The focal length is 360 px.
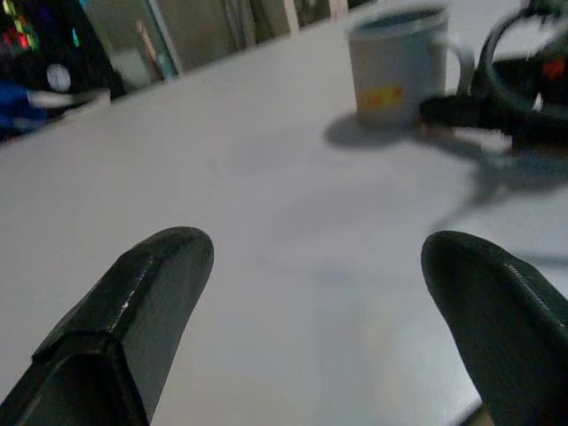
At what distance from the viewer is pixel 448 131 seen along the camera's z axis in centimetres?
28.4

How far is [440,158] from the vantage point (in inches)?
10.27

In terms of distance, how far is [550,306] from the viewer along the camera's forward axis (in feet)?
0.203

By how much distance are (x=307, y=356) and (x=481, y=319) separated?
9.9 centimetres

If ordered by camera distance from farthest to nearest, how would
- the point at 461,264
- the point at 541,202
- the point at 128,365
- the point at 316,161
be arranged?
1. the point at 316,161
2. the point at 541,202
3. the point at 461,264
4. the point at 128,365

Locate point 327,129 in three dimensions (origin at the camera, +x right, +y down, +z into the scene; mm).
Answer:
(36, -79, 342)

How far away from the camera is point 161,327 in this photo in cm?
7.2

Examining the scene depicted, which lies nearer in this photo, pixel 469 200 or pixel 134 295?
pixel 134 295

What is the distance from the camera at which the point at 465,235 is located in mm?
87

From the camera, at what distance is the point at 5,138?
77.6 centimetres

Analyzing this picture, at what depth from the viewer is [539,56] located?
222 mm

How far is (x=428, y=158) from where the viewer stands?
0.869 feet

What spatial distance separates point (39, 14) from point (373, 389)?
1.273 m

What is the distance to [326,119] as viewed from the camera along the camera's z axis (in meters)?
0.361

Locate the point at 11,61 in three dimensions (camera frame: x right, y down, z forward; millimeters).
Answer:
(-650, -354, 845)

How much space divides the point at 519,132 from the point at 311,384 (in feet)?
0.656

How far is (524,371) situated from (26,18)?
52.45 inches

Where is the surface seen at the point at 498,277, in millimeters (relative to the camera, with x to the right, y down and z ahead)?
(41, 13, 72)

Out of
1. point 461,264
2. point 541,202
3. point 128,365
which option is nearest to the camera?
point 128,365

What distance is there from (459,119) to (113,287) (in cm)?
26.6

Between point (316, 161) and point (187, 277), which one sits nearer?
point (187, 277)

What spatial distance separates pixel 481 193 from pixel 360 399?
14.8cm

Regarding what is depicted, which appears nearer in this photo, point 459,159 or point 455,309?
point 455,309
